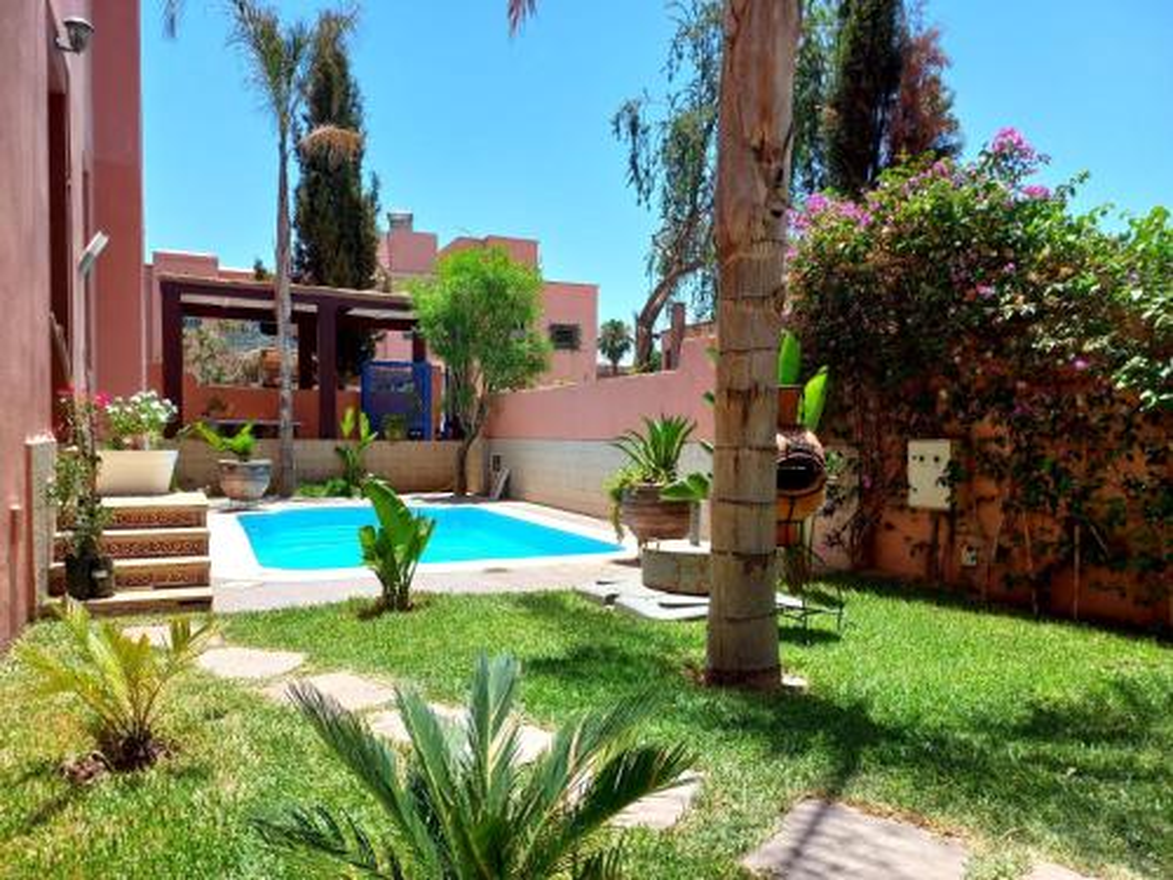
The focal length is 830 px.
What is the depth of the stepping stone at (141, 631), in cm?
621.1
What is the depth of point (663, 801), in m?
3.18
